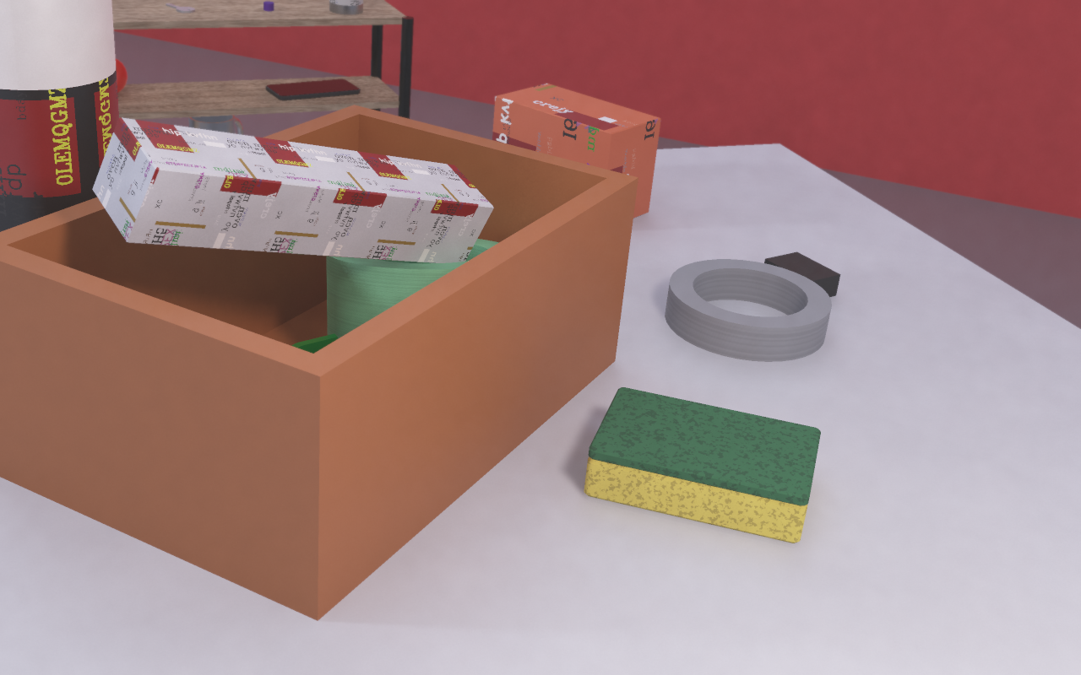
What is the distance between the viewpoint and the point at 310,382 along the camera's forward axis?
1.647 feet

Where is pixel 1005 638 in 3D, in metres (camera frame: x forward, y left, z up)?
(0.582, -0.211, -0.137)

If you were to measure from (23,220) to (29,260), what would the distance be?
0.15m

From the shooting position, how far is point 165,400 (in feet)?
1.79

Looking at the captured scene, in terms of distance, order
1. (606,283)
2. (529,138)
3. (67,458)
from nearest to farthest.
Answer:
(67,458) < (606,283) < (529,138)

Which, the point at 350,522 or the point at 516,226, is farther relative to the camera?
the point at 516,226

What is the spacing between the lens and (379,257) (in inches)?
26.28

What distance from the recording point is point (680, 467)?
63.4 centimetres

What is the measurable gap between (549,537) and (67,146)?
1.107ft

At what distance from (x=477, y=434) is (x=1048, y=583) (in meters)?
0.29

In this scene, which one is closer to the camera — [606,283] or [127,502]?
[127,502]

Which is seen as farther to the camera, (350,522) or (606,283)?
(606,283)

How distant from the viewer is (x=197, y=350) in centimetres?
52.6

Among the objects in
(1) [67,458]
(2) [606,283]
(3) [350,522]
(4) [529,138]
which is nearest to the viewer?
(3) [350,522]

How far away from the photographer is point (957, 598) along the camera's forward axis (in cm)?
60.6

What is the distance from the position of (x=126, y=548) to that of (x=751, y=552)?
0.29 meters

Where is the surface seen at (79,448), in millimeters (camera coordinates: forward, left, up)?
(588, 211, -51)

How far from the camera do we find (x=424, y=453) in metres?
0.60

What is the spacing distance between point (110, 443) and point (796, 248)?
0.58 m

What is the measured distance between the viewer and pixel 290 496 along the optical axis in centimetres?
53.2

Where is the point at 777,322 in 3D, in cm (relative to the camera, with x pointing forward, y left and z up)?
(80.7, -14.9, 0.9)

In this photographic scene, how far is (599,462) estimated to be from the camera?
0.65 metres

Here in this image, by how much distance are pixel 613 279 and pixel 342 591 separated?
270 mm
